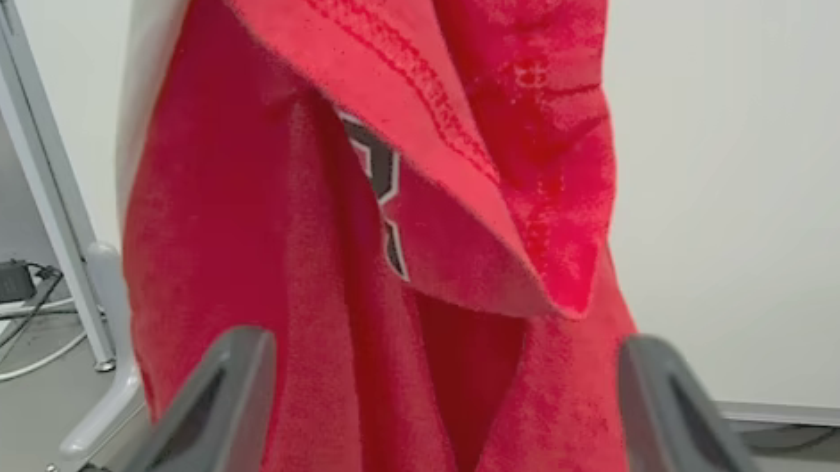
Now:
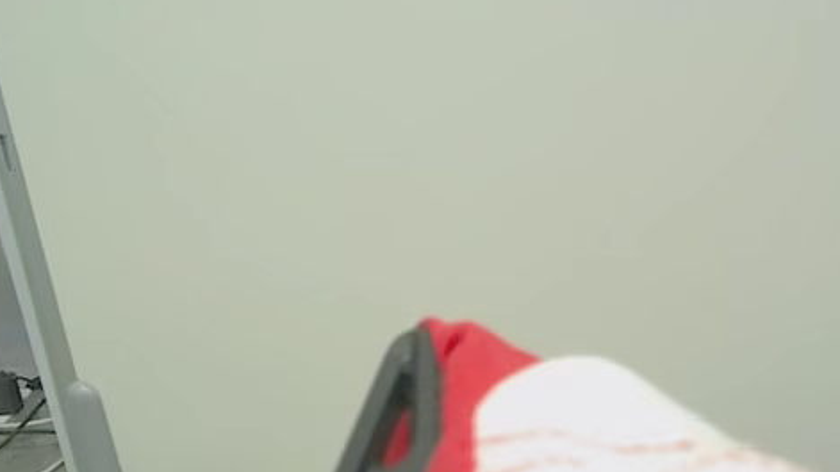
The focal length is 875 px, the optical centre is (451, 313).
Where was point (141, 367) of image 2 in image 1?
hidden
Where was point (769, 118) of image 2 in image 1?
out of view
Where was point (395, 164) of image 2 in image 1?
out of view
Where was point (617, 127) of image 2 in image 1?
out of view
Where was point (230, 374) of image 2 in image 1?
hidden
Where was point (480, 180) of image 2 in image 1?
out of view
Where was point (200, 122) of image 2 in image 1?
out of view
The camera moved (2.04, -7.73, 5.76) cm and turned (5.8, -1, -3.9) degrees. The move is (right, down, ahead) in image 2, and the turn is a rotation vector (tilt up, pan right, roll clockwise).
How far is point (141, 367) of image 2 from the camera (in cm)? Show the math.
Same point in image 1: hidden, so can't triangulate
Depth ≈ 86.8 cm
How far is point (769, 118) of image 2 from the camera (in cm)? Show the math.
Same point in image 1: out of view, so can't triangulate
Depth ≈ 57.8 cm
